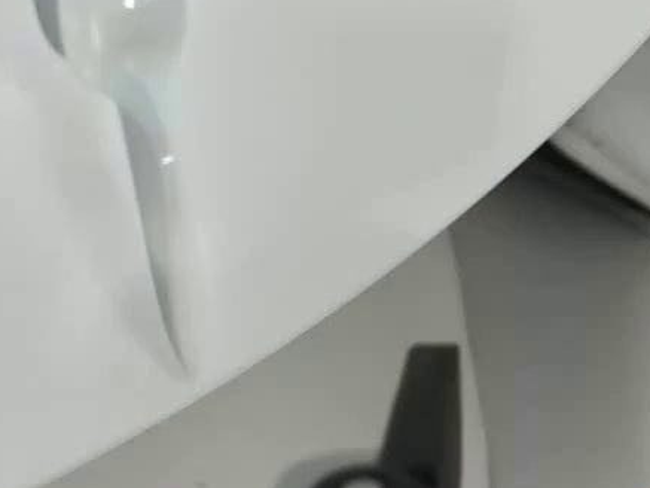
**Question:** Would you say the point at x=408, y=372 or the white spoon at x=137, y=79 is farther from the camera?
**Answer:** The white spoon at x=137, y=79 is the farther one.

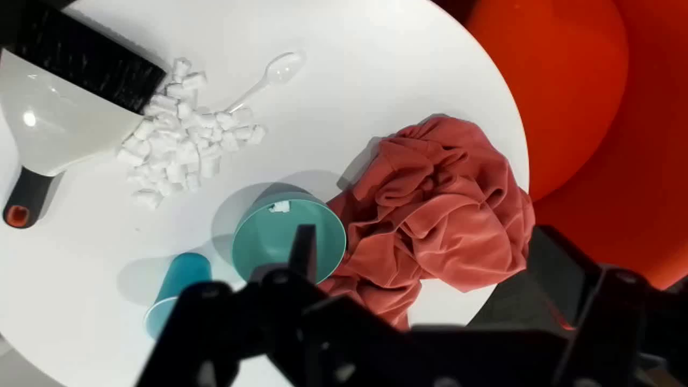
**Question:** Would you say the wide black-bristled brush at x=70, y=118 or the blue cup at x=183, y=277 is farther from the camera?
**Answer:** The blue cup is the farther one.

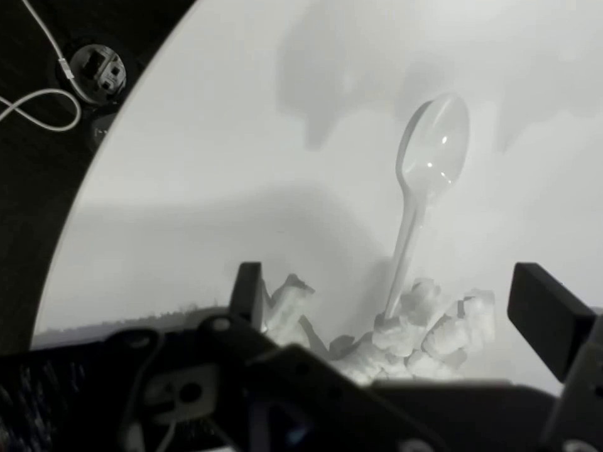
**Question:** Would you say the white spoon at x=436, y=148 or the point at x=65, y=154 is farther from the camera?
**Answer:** The point at x=65, y=154 is the farther one.

